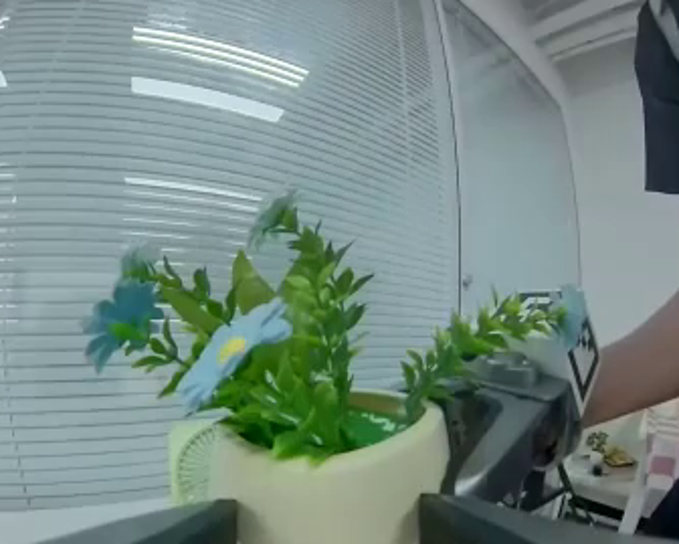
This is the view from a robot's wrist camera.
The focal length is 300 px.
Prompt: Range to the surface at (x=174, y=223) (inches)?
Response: 16.8 in.

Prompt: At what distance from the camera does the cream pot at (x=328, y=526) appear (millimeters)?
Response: 61 mm.

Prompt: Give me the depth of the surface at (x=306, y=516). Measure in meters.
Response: 0.062 m.

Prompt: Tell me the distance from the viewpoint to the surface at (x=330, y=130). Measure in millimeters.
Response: 563 mm.

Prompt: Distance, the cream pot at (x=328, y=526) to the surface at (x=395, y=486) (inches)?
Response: 0.8 in.

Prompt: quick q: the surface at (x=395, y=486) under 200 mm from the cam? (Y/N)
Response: Y.

